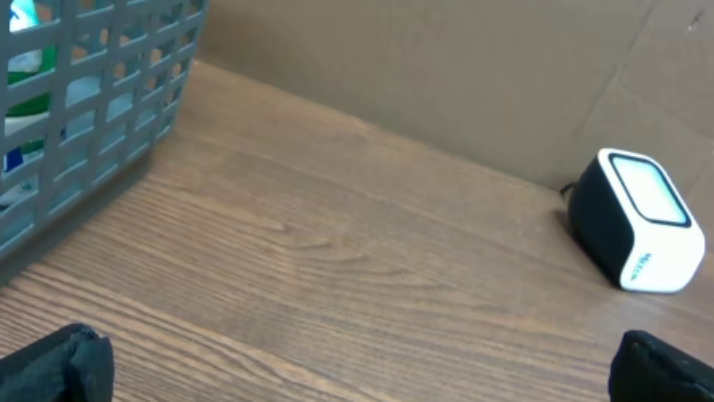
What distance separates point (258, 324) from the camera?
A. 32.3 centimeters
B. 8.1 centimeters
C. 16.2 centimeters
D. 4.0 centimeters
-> A. 32.3 centimeters
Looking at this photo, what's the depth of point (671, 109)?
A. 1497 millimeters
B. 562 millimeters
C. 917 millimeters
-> B. 562 millimeters
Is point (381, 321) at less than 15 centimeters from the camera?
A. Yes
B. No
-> B. No
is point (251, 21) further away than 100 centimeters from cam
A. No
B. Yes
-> A. No
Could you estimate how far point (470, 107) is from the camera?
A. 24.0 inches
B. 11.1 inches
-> A. 24.0 inches
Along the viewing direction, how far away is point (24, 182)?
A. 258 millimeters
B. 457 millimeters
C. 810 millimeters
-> A. 258 millimeters
